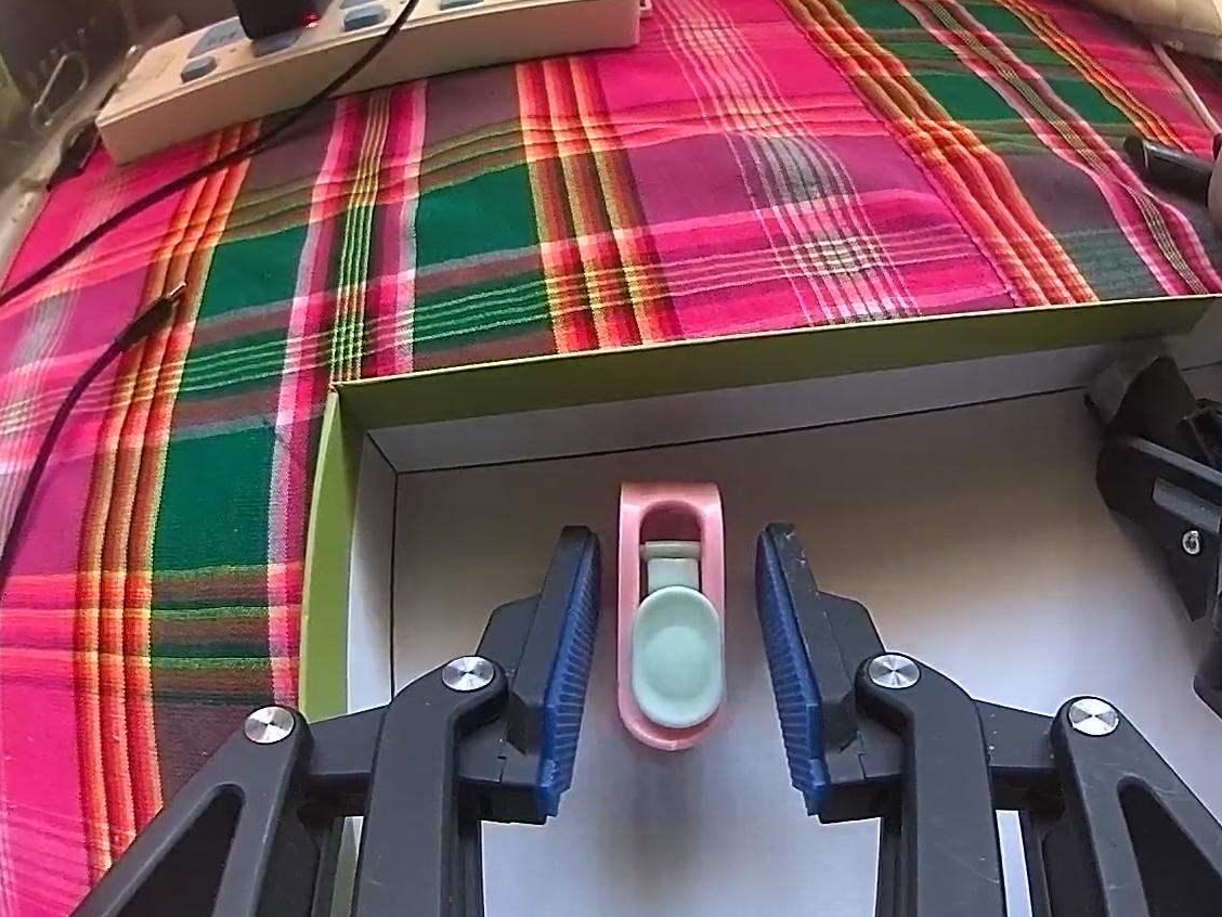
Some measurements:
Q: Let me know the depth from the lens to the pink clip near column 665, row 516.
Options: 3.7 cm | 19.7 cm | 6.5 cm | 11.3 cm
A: 11.3 cm
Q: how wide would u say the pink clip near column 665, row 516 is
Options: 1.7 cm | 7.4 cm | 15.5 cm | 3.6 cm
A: 1.7 cm
